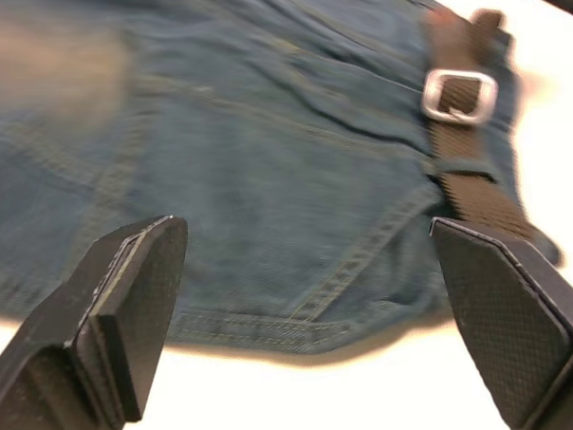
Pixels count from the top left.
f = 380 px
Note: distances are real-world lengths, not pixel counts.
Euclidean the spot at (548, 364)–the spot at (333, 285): 12.3 cm.
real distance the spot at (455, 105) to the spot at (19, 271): 30.0 cm.
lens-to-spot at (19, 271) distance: 16.1 cm.
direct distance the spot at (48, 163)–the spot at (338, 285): 16.3 cm.
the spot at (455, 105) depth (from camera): 28.7 cm.
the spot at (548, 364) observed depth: 6.0 cm.
